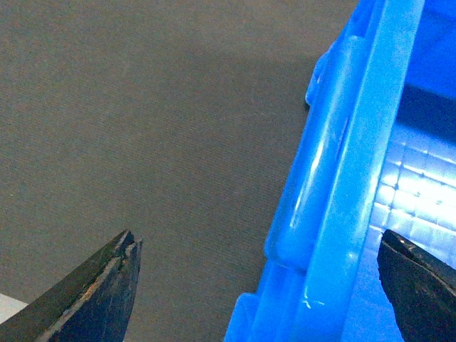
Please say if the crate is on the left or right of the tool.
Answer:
It's right for the crate.
